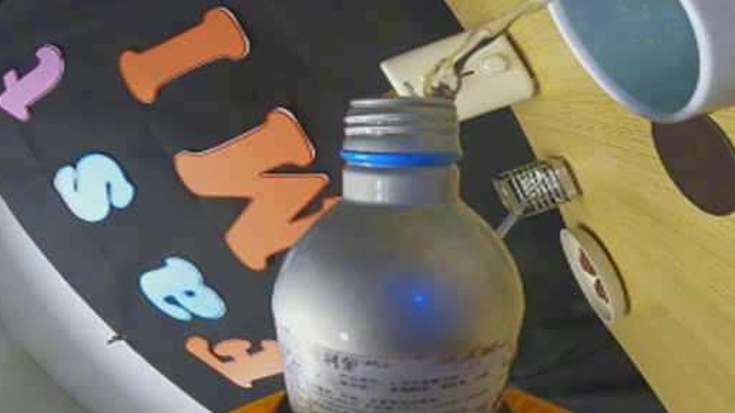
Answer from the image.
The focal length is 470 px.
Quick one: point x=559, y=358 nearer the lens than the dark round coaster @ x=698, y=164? No
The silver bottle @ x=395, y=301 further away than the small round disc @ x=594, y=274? No
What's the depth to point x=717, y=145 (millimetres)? 221
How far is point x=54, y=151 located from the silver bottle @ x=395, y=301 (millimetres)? 996
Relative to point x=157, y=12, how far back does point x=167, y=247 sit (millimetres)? 238
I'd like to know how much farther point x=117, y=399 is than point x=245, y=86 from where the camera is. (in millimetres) 476
